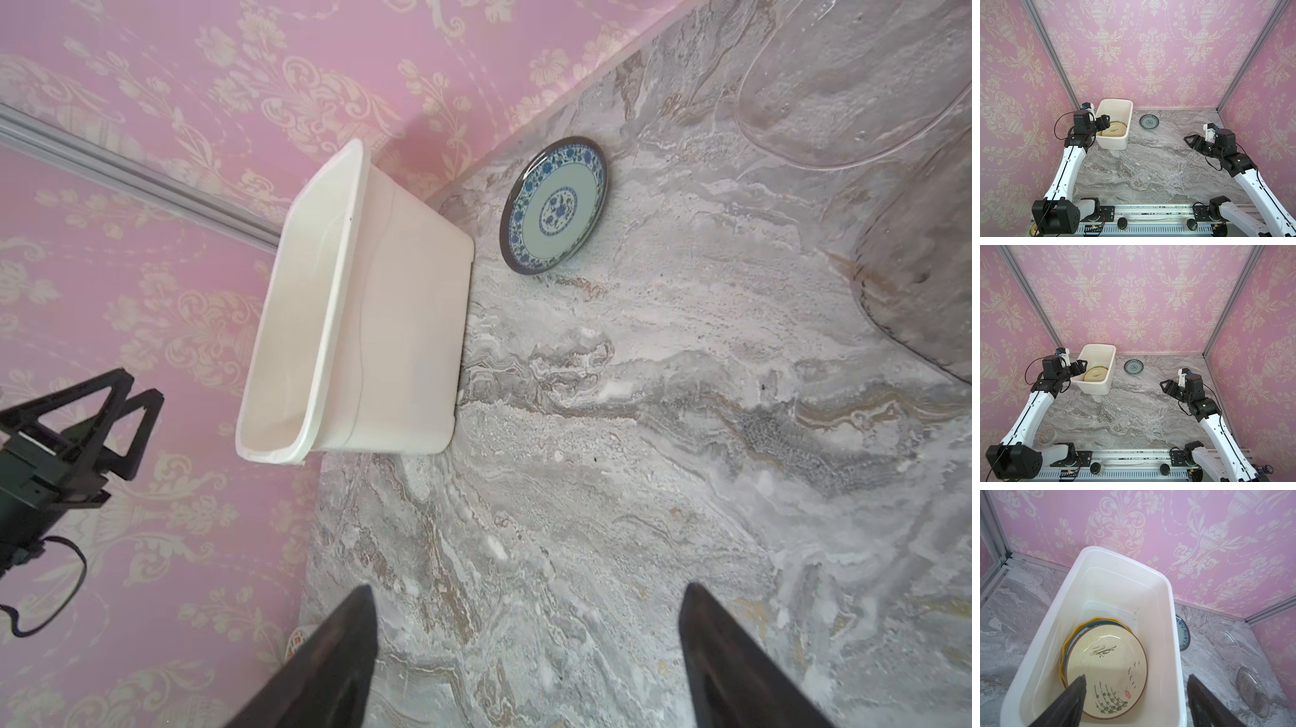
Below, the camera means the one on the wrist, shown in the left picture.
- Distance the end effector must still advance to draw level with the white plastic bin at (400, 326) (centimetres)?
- 37.4 centimetres.
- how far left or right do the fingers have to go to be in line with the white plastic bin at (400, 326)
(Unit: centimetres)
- Left by 13.7 centimetres.
